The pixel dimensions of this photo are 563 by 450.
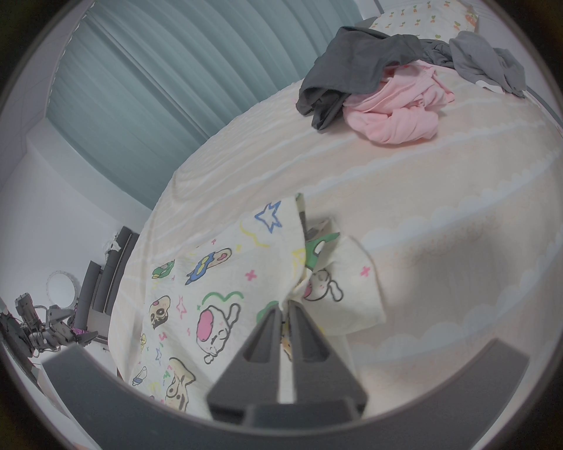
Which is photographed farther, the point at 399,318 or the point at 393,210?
the point at 393,210

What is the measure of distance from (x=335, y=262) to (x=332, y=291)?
21mm

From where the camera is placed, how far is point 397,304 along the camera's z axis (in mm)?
76

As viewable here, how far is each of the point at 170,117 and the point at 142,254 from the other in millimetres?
1344

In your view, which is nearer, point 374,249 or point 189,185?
point 374,249

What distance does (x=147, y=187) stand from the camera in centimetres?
158.6

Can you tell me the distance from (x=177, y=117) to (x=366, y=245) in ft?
5.551

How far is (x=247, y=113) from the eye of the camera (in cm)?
76.3

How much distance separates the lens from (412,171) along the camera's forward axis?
0.111m

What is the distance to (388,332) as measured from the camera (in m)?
0.070

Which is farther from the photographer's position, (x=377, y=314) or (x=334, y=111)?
(x=334, y=111)

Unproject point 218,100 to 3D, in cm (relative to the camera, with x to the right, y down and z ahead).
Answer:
(-52.8, -104.4, 99.3)

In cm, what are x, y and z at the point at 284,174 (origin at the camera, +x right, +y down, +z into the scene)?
(0.5, -7.3, 21.0)

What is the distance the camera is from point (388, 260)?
9.2 centimetres

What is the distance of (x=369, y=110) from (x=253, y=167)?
8.35 inches

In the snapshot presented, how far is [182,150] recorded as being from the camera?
4.265 ft

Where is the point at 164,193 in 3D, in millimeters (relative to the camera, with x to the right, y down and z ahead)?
(-781, -214, 852)

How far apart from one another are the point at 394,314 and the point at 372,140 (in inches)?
6.71

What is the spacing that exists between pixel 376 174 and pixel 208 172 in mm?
462

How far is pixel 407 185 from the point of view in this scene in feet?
0.356

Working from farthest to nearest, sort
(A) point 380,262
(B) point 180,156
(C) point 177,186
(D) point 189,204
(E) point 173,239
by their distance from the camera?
(B) point 180,156 → (C) point 177,186 → (D) point 189,204 → (E) point 173,239 → (A) point 380,262

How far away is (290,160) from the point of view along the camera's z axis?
0.222m

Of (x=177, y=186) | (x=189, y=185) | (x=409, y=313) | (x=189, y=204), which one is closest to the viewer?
(x=409, y=313)
